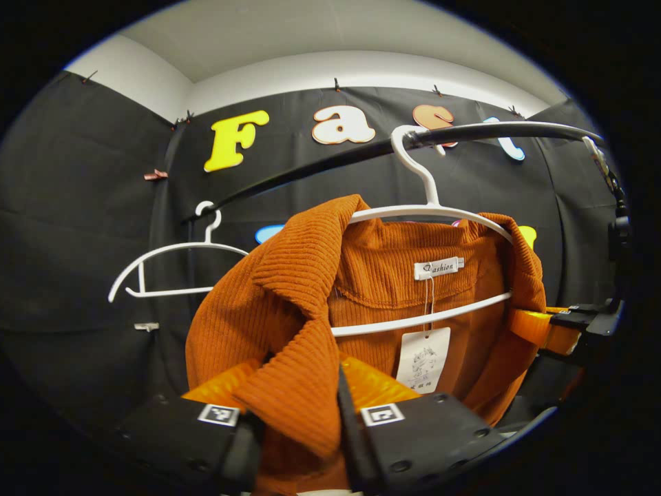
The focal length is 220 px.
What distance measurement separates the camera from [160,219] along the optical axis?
2.465 ft

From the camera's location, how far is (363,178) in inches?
28.19

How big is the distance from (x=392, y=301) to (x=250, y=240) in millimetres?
650

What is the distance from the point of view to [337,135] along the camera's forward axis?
755mm

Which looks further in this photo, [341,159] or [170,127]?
[170,127]

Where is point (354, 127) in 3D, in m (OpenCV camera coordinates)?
(0.113, -0.542, 0.752)

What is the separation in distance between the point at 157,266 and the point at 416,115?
1.321m

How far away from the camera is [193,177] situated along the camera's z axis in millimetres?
783

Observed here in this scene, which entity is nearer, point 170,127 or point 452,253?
point 452,253

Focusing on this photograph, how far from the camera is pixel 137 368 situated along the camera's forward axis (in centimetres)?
49.0

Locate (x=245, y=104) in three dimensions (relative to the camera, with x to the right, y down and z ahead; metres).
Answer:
(-0.397, -0.834, 0.827)

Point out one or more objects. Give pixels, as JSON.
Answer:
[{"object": "orange ribbed garment", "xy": [273, 323]}, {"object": "empty white hanger", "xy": [171, 269]}, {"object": "black rail", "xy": [480, 130]}, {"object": "white paper tag", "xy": [422, 359]}]

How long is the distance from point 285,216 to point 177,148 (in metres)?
0.772

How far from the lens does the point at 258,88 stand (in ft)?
3.006

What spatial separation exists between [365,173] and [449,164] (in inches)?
13.23

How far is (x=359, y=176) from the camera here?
720 mm

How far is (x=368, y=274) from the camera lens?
0.593 ft

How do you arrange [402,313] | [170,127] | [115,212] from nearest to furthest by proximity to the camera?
[402,313], [115,212], [170,127]
